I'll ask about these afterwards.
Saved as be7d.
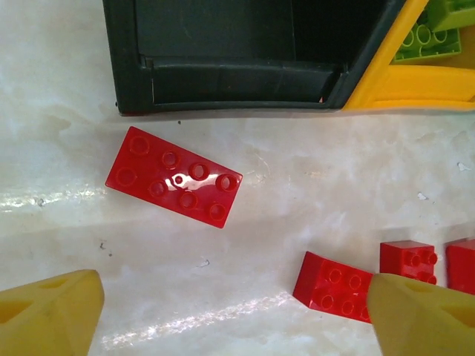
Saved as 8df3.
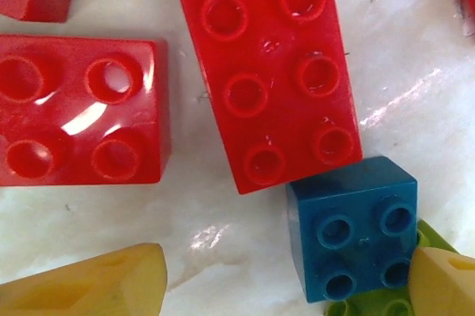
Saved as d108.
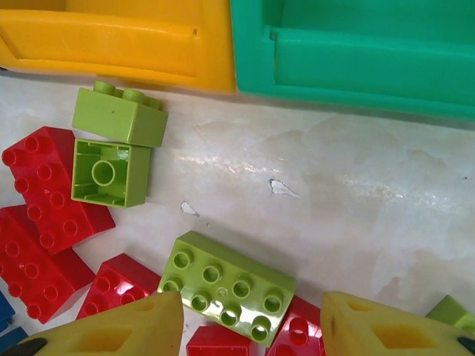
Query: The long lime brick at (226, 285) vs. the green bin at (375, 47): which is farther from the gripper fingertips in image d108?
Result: the green bin
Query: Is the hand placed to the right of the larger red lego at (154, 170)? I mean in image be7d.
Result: yep
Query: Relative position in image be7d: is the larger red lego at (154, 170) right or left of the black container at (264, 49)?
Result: left
